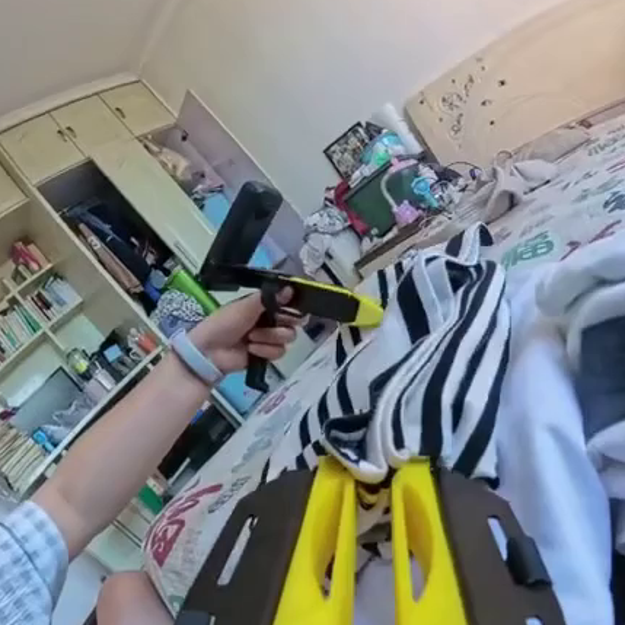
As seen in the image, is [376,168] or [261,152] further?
[261,152]

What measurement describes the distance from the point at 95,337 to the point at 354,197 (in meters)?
1.76

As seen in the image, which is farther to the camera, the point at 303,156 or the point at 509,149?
the point at 303,156

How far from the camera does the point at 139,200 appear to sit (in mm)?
2498

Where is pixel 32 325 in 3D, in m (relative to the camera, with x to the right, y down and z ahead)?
(-1.686, -0.053, 2.256)

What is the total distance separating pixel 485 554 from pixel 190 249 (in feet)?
8.70

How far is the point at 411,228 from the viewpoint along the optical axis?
6.194 feet

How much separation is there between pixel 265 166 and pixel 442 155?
1.20 m

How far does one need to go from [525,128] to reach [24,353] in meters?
2.88

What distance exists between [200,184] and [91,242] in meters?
0.93

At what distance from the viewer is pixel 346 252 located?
7.328 feet

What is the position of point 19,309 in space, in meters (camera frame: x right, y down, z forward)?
(-1.779, -0.161, 2.255)

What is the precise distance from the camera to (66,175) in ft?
7.51

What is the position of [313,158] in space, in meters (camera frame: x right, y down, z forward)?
(-0.010, -0.961, 2.565)

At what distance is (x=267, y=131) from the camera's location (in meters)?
2.63

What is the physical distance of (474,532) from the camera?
0.07 metres

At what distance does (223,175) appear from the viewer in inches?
118.40

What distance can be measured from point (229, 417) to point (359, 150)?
64.88 inches

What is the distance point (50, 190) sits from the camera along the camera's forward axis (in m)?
2.23

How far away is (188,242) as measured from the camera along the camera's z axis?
8.449ft
